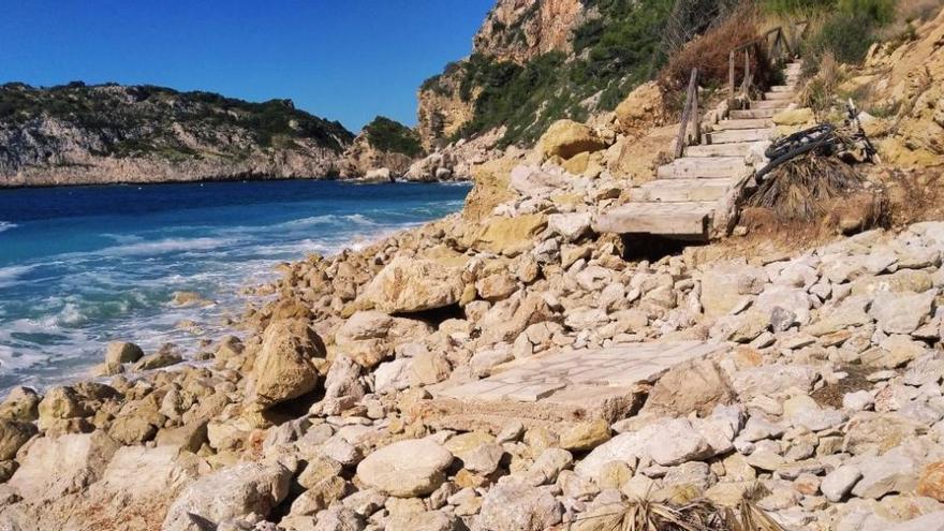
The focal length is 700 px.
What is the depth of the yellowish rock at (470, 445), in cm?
453.1
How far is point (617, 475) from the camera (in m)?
3.656
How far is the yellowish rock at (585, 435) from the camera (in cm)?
407.8
